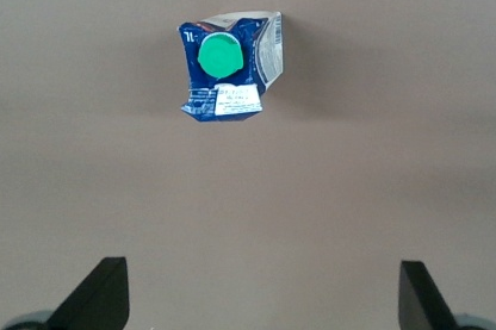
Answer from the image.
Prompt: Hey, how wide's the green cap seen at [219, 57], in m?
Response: about 0.034 meters

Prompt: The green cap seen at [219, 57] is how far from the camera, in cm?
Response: about 34.3 centimeters

